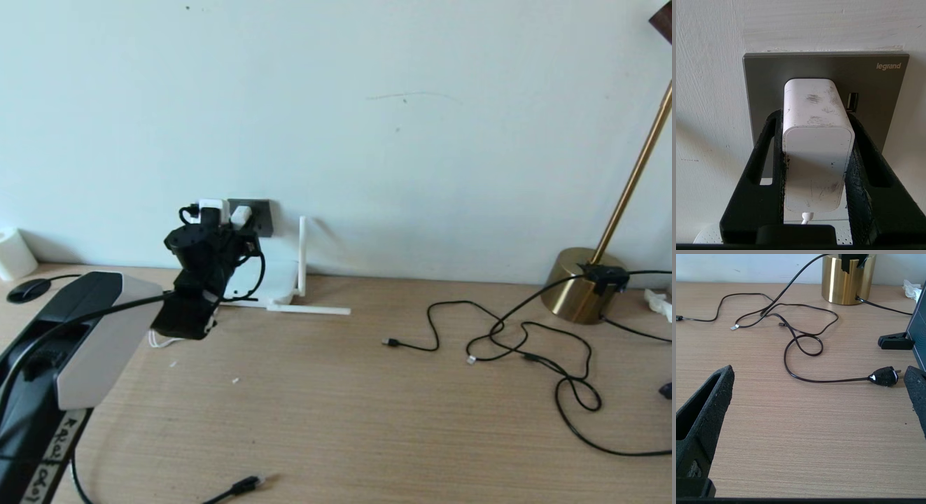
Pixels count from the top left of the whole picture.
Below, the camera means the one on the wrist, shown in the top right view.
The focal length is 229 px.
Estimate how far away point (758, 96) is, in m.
0.128
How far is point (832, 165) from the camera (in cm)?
10.2
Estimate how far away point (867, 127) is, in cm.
14.0
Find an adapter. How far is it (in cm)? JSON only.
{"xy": [816, 139], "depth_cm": 9.4}
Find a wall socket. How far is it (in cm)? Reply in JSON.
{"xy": [875, 93], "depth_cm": 12.8}
